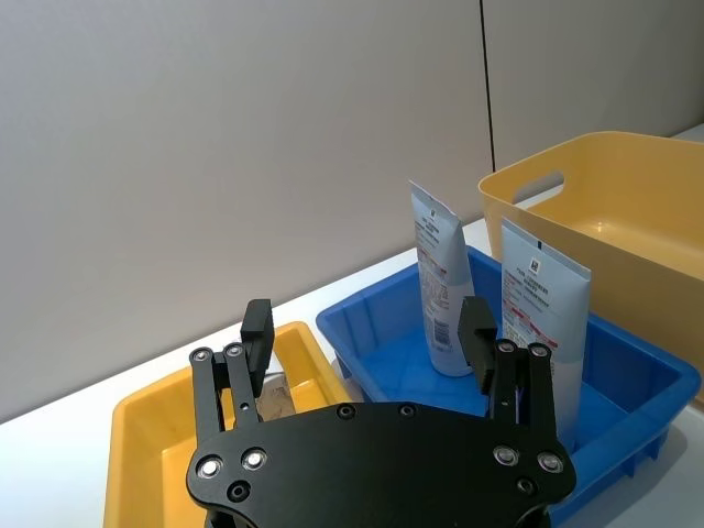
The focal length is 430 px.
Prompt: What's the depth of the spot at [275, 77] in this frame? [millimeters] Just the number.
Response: 417

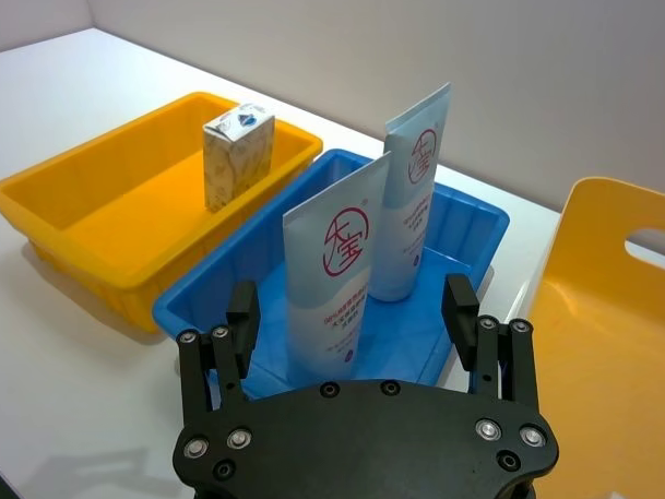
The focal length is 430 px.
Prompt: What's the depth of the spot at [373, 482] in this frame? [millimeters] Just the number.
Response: 92

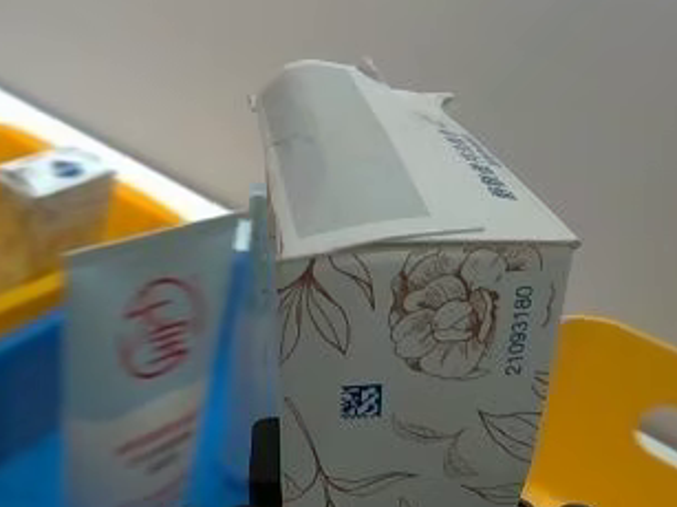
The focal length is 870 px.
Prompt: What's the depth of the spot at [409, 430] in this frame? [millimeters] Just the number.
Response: 116

